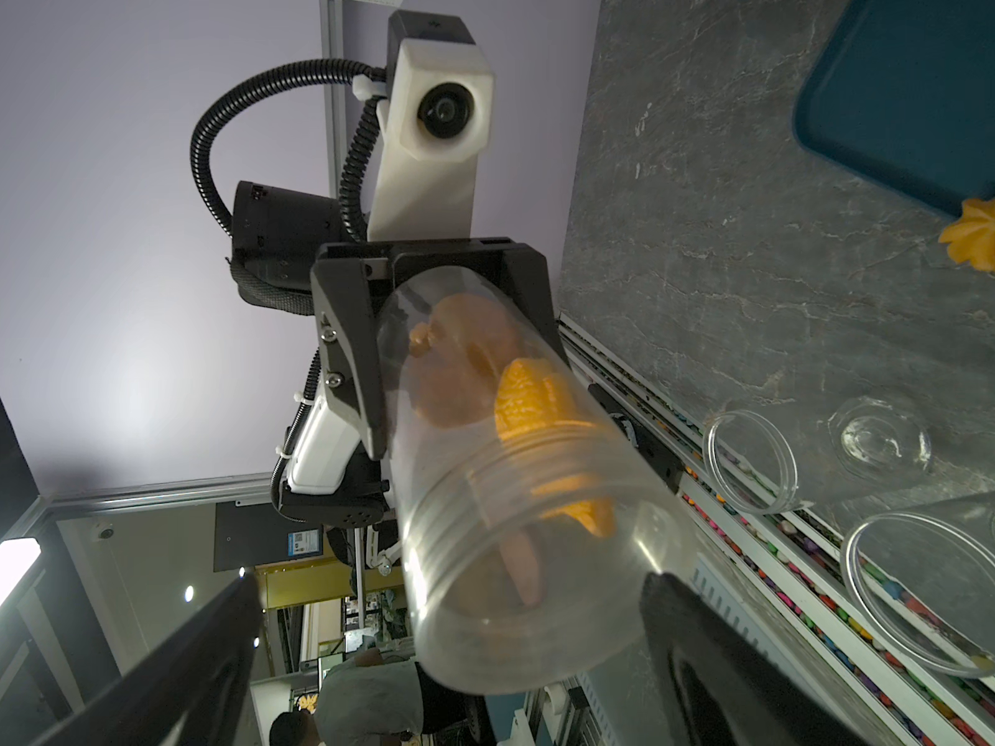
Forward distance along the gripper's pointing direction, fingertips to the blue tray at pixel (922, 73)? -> approximately 25.5 cm
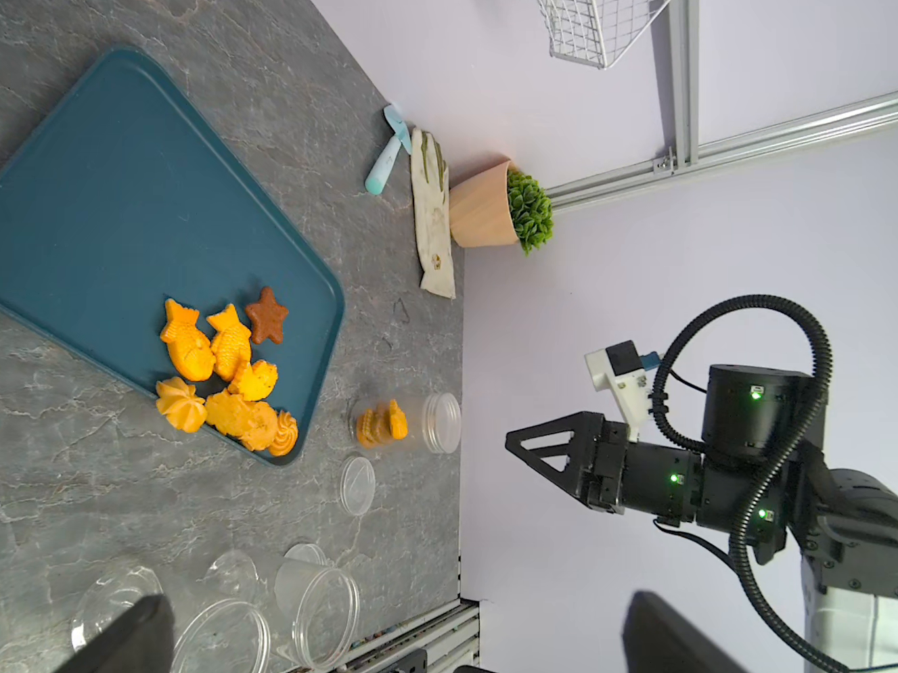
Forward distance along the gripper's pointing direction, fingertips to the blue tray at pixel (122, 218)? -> approximately 28.0 cm
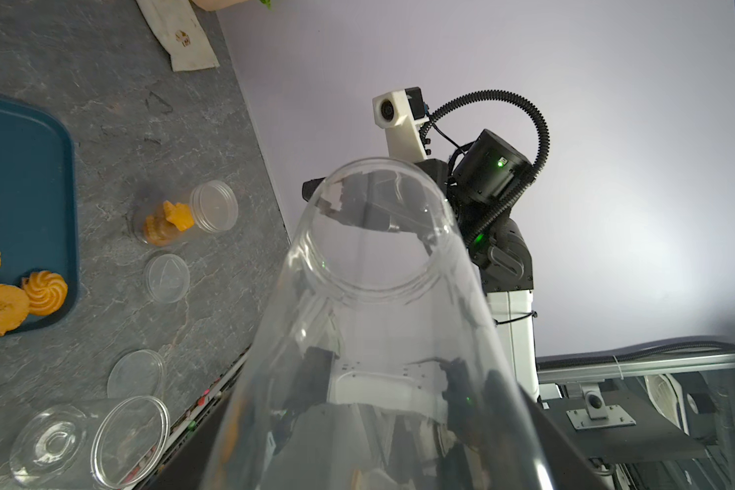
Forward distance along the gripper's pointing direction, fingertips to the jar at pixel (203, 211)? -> approximately 29.7 cm
